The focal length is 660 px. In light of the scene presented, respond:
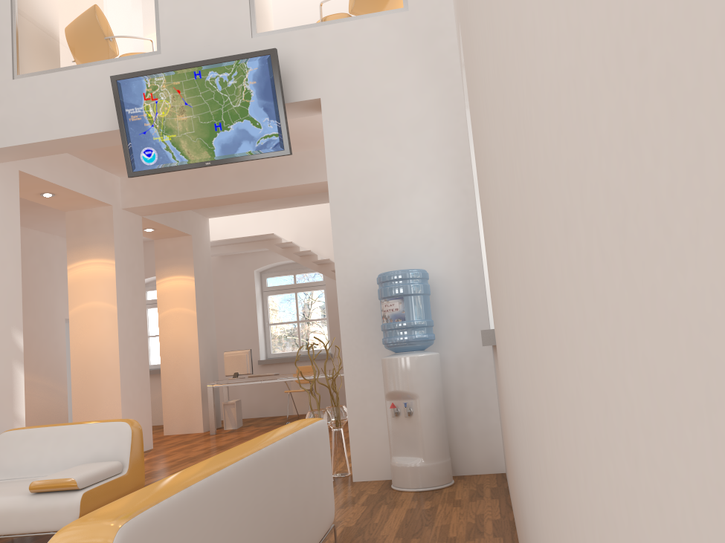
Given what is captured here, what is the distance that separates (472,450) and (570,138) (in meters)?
4.62

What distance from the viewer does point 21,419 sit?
6041 millimetres

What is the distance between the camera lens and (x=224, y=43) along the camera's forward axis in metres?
5.48

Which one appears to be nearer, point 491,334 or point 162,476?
point 491,334

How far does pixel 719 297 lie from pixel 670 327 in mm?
55

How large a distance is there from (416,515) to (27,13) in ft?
17.6

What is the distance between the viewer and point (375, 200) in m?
5.10

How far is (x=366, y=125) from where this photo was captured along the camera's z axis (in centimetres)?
518

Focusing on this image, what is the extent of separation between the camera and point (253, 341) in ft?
38.8

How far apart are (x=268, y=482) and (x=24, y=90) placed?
502 cm

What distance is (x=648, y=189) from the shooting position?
25 centimetres

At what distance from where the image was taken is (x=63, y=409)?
1084 centimetres

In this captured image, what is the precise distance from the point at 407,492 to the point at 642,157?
14.4 ft

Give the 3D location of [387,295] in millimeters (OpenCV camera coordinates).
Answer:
(171, 166, 4592)

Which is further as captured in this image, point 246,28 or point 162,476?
point 162,476

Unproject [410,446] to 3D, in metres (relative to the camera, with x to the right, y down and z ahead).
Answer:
(0.33, 1.19, 4.45)

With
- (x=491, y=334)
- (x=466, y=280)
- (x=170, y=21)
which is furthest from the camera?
(x=170, y=21)

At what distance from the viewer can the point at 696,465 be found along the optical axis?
231mm

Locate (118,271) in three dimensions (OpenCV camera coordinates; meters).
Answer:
(-2.94, 0.00, 7.97)

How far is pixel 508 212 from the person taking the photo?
1136 millimetres

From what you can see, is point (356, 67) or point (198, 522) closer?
point (198, 522)

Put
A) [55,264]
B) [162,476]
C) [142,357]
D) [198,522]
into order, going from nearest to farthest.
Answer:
[198,522] < [162,476] < [142,357] < [55,264]

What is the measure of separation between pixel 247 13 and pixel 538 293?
5.32m
